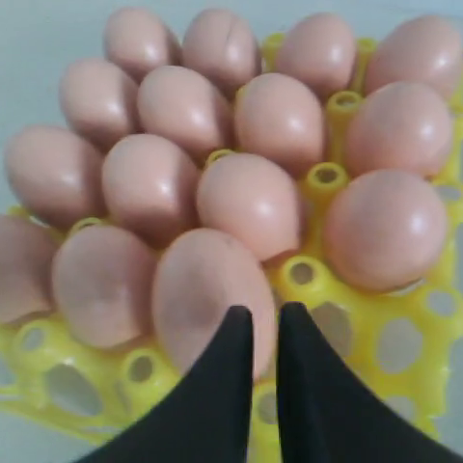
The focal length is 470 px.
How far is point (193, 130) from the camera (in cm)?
21.8
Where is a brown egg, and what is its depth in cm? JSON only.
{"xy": [387, 222], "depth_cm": 16.2}
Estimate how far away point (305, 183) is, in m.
0.198
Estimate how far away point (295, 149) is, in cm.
20.2
